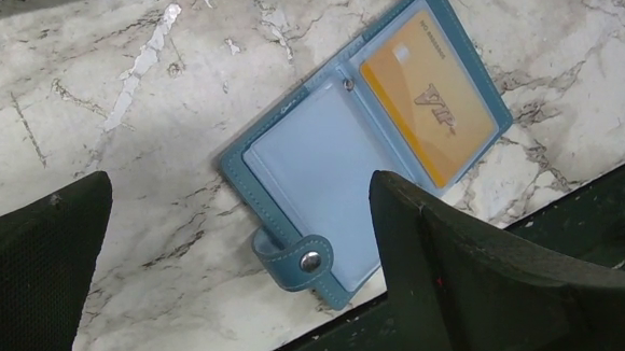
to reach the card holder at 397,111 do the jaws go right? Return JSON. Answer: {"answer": true}
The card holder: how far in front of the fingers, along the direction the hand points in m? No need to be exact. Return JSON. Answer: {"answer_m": 0.08}
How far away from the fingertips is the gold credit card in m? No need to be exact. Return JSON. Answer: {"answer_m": 0.14}
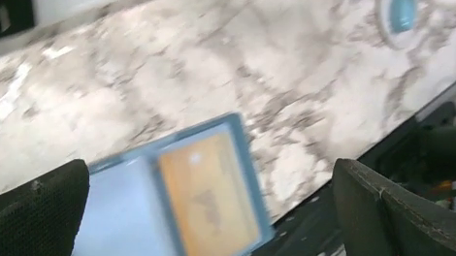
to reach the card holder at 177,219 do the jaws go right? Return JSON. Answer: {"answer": false}
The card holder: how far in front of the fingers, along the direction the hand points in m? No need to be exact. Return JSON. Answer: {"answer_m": 0.04}
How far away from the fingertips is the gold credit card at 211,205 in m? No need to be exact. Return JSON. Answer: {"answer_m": 0.15}
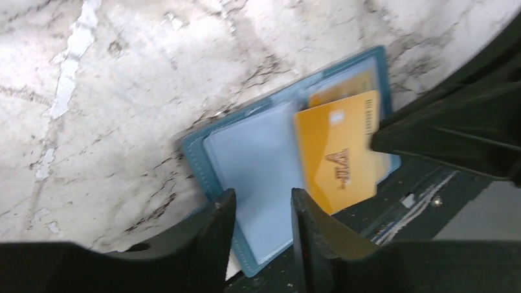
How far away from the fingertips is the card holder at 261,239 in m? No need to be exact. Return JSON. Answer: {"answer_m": 0.05}
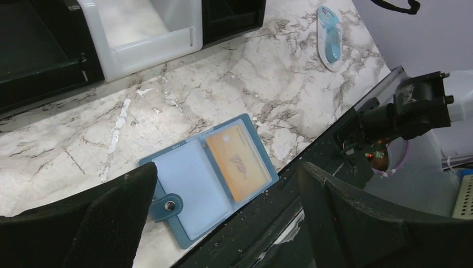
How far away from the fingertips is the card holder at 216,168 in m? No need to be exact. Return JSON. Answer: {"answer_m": 0.14}
